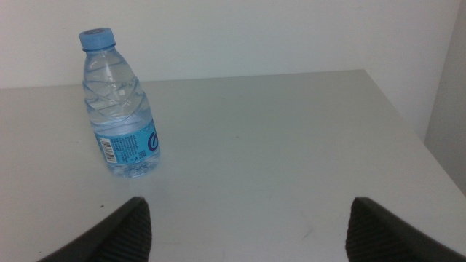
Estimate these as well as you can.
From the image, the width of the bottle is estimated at 62 mm.
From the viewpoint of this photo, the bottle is 338 mm away.
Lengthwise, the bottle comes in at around 165 mm.
